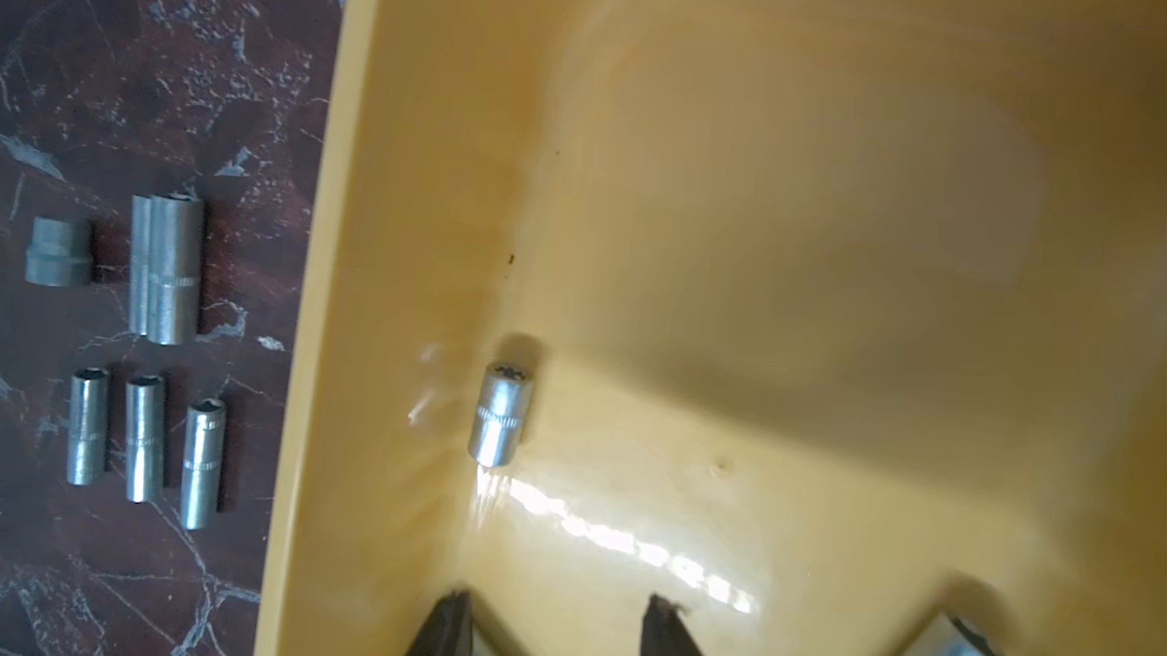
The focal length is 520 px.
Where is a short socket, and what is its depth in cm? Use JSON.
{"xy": [502, 410], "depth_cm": 14.1}
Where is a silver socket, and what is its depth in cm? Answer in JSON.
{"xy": [204, 414], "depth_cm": 18.5}
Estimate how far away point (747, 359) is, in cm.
13.0
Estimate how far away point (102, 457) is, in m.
0.216
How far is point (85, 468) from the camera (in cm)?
21.2
